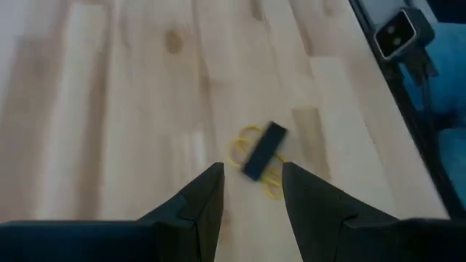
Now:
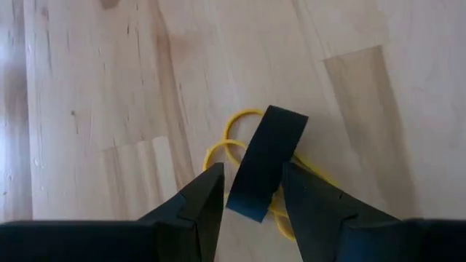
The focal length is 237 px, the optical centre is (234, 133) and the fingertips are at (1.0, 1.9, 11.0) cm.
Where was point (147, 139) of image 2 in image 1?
[189, 132]
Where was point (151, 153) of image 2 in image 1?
[191, 141]
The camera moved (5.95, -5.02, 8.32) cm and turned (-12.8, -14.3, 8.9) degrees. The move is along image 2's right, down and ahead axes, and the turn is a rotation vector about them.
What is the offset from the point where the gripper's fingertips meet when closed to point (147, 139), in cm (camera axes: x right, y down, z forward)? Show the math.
In image 1: (189, 132)
Lens distortion: small
With the camera's turn undone = (189, 132) rotated by (12.8, 14.3, -8.9) degrees = (245, 81)
Parallax in x = 245 - 147 = 98 px
Pixels from centre = 245 - 234 = 11 px
Depth = (focal length * move right - pixels from centre * move ahead) / parallax = (237 * 5.95 - 11 * 8.32) / 98 = (1410.15 - 91.52) / 98 = 1318.63 / 98 = 13.5 cm
Right of the camera = (x - centre x) * depth / focal length = (147 - 234) * 13.5 / 237 = -5.0 cm
Down from the camera = (y - centre y) * depth / focal length = (139 - 133) * 13.5 / 237 = 0.3 cm
From the fingertips = (right, down, depth) - fingertips = (-5.0, 0.3, 13.5) - (1.0, 1.9, 11.0) = (-6.0, -1.6, 2.5) cm
Between the fingers? no
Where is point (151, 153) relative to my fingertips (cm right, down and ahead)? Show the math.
In image 1: (191, 141)
Lens distortion: small
With the camera's turn undone = (191, 141) rotated by (12.8, 14.3, -8.9) degrees = (248, 90)
Parallax in x = 248 - 151 = 97 px
Pixels from centre = 248 - 234 = 14 px
Depth = (focal length * move right - pixels from centre * move ahead) / parallax = (237 * 5.95 - 14 * 8.32) / 97 = (1410.15 - 116.48) / 97 = 1293.67 / 97 = 13.3 cm
Right of the camera = (x - centre x) * depth / focal length = (151 - 234) * 13.3 / 237 = -4.7 cm
Down from the camera = (y - centre y) * depth / focal length = (153 - 133) * 13.3 / 237 = 1.1 cm
From the fingertips = (right, down, depth) - fingertips = (-4.7, 1.1, 13.3) - (1.0, 1.9, 11.0) = (-5.7, -0.8, 2.3) cm
Between the fingers? no
